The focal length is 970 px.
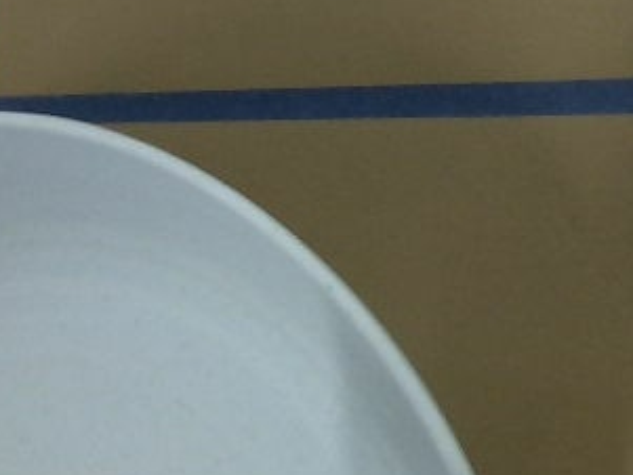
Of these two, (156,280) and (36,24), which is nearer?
(156,280)

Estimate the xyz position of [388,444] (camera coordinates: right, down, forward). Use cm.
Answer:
(1.3, 3.7, 17.2)

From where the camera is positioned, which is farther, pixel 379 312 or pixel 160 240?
pixel 379 312

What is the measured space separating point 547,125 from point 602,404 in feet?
0.26

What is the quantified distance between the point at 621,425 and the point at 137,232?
0.471 feet

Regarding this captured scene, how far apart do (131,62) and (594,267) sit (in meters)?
0.17

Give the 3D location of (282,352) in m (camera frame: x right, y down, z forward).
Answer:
(-0.006, 0.021, 0.181)

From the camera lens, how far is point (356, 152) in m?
0.30

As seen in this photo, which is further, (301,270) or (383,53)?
(383,53)

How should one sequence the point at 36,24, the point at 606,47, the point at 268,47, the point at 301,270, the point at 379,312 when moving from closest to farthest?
1. the point at 301,270
2. the point at 606,47
3. the point at 379,312
4. the point at 268,47
5. the point at 36,24

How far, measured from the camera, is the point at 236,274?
182 millimetres

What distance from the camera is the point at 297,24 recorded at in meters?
0.31

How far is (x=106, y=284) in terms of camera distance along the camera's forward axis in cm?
19.6

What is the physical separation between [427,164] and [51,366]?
129 mm

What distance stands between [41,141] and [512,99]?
14.3 cm

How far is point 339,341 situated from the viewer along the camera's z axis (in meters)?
0.17

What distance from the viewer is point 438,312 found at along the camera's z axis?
0.28m

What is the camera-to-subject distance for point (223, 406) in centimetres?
18.8

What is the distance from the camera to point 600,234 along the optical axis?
263 mm

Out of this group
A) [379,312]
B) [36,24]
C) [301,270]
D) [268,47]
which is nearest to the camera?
[301,270]

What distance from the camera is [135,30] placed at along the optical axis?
34.0cm

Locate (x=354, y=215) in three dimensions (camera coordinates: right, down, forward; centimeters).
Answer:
(1.2, -0.7, 29.8)

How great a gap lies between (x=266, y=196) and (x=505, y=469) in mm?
113
